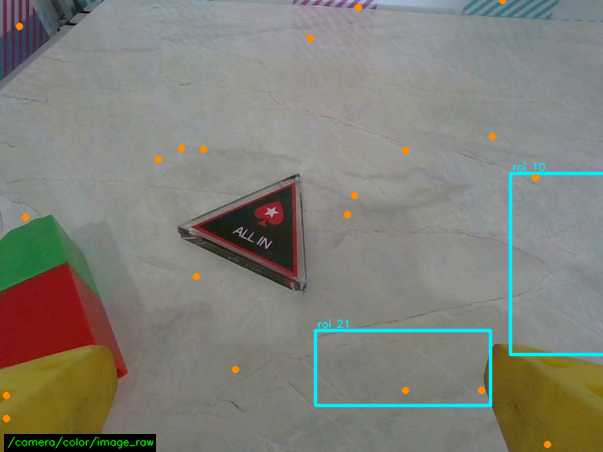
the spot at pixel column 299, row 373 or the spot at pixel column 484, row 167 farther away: spot at pixel column 484, row 167
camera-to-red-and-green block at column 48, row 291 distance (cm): 13.2
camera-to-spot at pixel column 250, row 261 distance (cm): 17.0
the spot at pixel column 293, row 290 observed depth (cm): 16.7
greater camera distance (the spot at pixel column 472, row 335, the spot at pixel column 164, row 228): spot at pixel column 164, row 228
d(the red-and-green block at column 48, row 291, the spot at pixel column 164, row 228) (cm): 6.5
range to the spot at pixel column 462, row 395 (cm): 13.9
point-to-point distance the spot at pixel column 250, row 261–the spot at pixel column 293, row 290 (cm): 2.4
